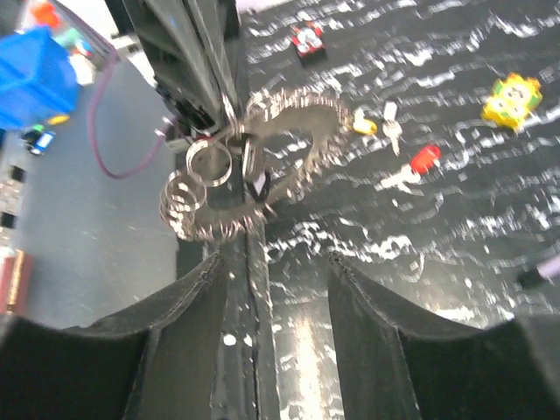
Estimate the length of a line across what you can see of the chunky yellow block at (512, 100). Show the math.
Actual size ≈ 7.2 cm
Edge pixels: (501, 125), (524, 78)
Size in pixels = √((524 - 501)² + (125 - 78)²) = 52 px
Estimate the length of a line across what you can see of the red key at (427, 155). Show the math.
Actual size ≈ 5.1 cm
Edge pixels: (413, 171), (437, 146)
Size in pixels = √((437 - 413)² + (171 - 146)²) = 35 px
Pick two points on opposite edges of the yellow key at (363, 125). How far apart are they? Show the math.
Actual size ≈ 4.5 cm
Edge pixels: (353, 116), (373, 135)
Size in pixels = √((373 - 353)² + (135 - 116)²) = 28 px
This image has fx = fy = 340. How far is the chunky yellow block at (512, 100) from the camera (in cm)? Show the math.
Distance = focal length · actual size / size in pixels = 340 · 7.2 / 52 = 47.1 cm
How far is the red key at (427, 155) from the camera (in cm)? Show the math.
Distance = focal length · actual size / size in pixels = 340 · 5.1 / 35 = 49.5 cm
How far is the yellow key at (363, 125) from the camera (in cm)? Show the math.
Distance = focal length · actual size / size in pixels = 340 · 4.5 / 28 = 54.6 cm
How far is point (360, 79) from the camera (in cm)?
56.9
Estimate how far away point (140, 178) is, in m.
0.638
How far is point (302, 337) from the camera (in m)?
0.455
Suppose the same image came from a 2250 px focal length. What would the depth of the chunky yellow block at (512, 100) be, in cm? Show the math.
Distance = focal length · actual size / size in pixels = 2250 · 7.2 / 52 = 311.5 cm
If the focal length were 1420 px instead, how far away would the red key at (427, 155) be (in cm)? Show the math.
Distance = focal length · actual size / size in pixels = 1420 · 5.1 / 35 = 206.9 cm
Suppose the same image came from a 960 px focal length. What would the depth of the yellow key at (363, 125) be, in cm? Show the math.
Distance = focal length · actual size / size in pixels = 960 · 4.5 / 28 = 154.3 cm
